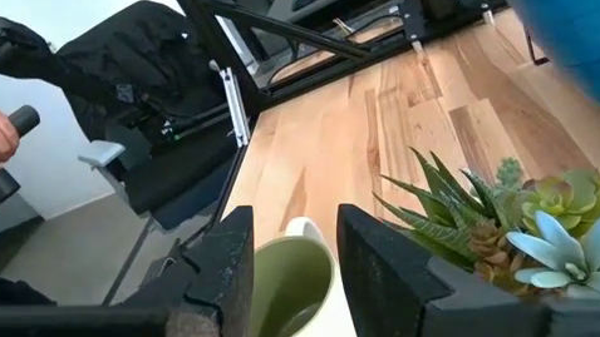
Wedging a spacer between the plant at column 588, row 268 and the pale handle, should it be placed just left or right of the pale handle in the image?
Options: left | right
right
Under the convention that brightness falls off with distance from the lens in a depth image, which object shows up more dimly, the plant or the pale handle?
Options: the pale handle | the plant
the pale handle
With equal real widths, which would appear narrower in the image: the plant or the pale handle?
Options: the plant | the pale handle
the pale handle
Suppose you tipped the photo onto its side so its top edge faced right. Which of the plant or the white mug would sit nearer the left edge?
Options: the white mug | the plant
the white mug
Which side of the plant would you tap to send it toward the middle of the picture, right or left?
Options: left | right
right
